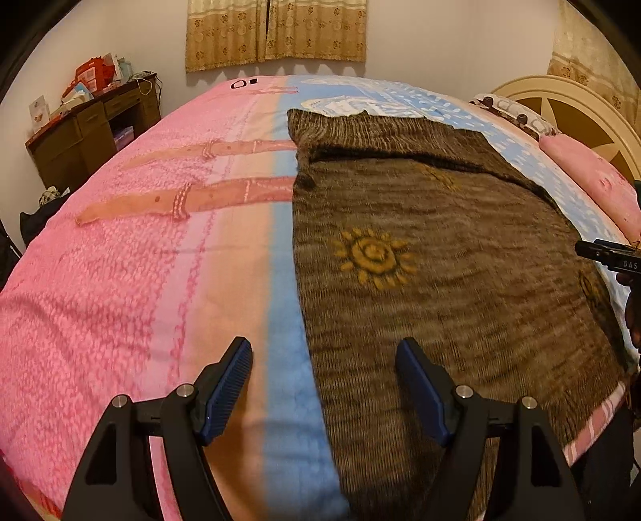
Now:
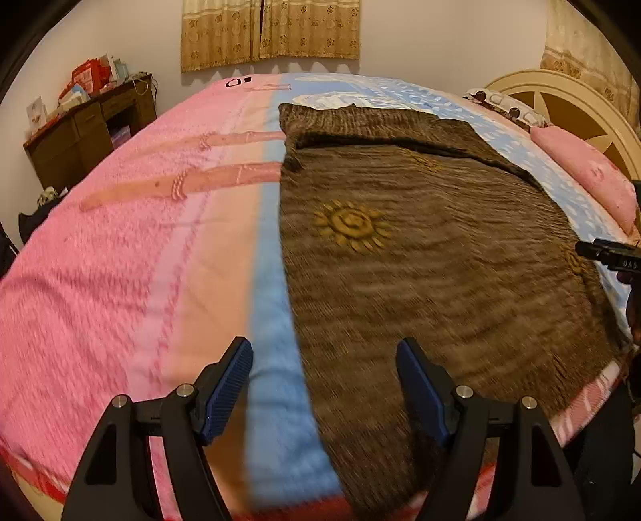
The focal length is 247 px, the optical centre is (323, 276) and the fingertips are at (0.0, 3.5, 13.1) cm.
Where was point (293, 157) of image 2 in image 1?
[306, 173]
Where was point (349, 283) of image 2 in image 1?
[373, 328]
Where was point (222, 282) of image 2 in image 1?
[232, 325]
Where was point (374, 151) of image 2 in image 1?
[391, 167]
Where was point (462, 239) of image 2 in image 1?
[486, 272]
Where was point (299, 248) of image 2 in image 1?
[317, 286]
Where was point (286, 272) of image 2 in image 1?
[304, 315]
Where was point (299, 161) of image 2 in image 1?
[312, 178]
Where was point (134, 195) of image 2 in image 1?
[133, 211]
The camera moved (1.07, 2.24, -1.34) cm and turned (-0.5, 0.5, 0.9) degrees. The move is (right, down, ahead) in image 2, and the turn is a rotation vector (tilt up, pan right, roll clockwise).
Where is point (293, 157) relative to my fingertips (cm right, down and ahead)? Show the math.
Match in image 1: (306, 173)
Lens distortion: too large to triangulate
Depth: about 21.1 cm
Right of the camera: about -2.7 cm
Down from the camera: about -11.1 cm
From the fingertips = (right, down, depth) - fingertips = (-2.7, -11.1, 21.1) - (0.0, 3.5, 13.1) = (-2.7, -14.6, 8.0) cm
Between the fingers? no
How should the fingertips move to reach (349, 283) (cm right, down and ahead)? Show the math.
Match in image 1: (373, 328)
Lens distortion: small
Corrected for the turn = (373, 328) rotated by (0.5, -0.5, -0.9) degrees = (371, 325)
Parallax in y = 325 - 283 = 42 px
Pixels from centre = 325 - 276 = 49 px
Depth = (focal length * move down - pixels from centre * move ahead) / parallax = (247 * 2.24 - 49 * (-1.34)) / 42 = (553.28 - (-65.66)) / 42 = 618.94 / 42 = 14.7 cm
Right of the camera = (x - centre x) * depth / focal length = (349 - 323) * 14.7 / 247 = 1.5 cm
Down from the camera = (y - centre y) * depth / focal length = (283 - 276) * 14.7 / 247 = 0.4 cm
From the fingertips = (right, down, depth) - fingertips = (1.5, 0.4, 14.7) - (0.0, 3.5, 13.1) = (1.5, -3.1, 1.6) cm
Between the fingers? no
